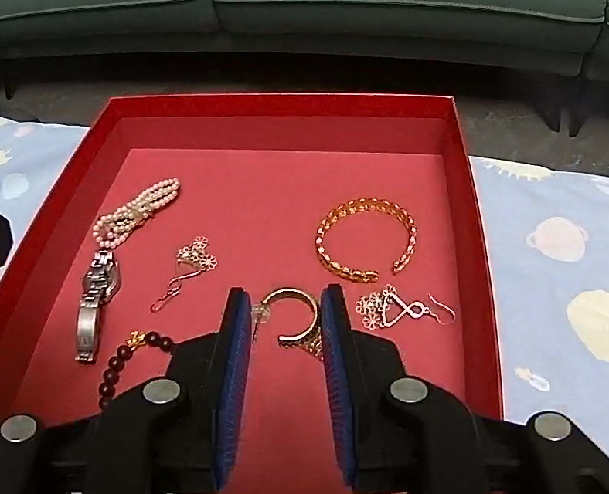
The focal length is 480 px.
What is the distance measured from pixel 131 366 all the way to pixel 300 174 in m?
0.16

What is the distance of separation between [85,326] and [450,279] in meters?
0.20

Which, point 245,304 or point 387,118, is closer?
point 245,304

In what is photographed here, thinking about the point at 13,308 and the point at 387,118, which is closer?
the point at 13,308

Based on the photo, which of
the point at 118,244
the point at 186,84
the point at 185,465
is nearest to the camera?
the point at 185,465

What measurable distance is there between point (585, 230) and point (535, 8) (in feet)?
1.84

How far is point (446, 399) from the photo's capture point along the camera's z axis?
7.9 cm

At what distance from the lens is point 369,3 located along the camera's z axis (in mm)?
694

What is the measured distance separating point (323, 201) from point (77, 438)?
0.797ft

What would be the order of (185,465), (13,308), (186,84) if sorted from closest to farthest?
(185,465) < (13,308) < (186,84)

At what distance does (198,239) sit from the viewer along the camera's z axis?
0.945 ft

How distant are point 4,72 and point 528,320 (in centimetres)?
140.6

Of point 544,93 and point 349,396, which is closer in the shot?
point 349,396

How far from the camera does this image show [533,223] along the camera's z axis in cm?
27.6

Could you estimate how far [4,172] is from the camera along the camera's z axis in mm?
340

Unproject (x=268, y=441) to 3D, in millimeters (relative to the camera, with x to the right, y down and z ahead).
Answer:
(-16, 92, 210)

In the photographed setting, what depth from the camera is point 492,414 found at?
6.74 inches

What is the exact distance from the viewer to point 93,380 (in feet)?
0.76

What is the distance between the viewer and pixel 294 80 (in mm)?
1072

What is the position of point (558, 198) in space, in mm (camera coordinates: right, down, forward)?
(170, -27, 285)

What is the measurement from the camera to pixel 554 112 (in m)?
0.89

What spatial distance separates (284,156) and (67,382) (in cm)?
20.6

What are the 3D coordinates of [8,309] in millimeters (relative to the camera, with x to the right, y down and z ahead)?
(-157, 39, 219)
